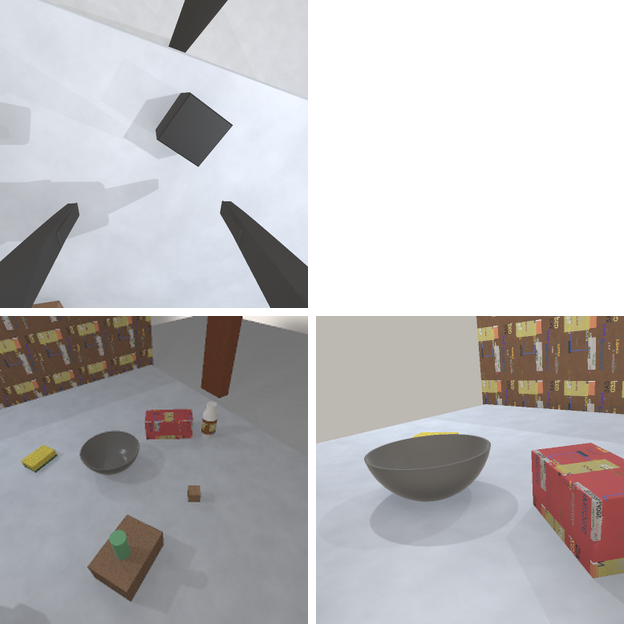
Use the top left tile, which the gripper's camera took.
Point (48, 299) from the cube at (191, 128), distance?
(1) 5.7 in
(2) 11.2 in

2

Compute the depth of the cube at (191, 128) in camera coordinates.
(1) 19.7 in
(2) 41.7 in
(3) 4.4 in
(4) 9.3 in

3

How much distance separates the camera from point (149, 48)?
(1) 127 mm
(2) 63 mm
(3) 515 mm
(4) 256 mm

1

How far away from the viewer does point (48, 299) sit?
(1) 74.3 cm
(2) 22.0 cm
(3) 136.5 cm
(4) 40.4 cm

2

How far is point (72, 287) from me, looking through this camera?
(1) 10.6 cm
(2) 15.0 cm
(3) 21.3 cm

3

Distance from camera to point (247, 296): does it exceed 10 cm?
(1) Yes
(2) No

1

